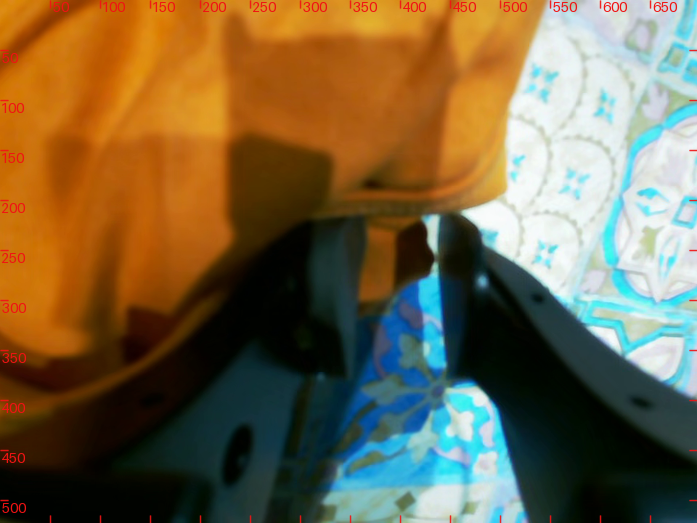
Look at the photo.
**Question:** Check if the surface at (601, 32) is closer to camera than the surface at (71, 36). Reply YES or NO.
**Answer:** NO.

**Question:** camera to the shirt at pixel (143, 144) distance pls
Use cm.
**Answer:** Approximately 8.9 centimeters.

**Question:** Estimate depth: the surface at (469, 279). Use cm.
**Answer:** Approximately 8.2 centimeters.

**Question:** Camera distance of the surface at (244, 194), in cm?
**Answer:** Approximately 9.5 centimeters.

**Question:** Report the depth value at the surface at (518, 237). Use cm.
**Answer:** Approximately 14.3 centimeters.

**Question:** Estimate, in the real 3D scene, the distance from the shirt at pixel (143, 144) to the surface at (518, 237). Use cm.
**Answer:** Approximately 12.0 centimeters.

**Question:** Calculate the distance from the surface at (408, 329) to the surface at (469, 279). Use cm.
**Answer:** Approximately 6.2 centimeters.

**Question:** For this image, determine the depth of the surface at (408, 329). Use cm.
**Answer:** Approximately 14.0 centimeters.

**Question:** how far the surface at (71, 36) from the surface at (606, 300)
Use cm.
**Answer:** Approximately 19.2 centimeters.

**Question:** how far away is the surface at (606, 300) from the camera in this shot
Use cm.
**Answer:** Approximately 16.1 centimeters.

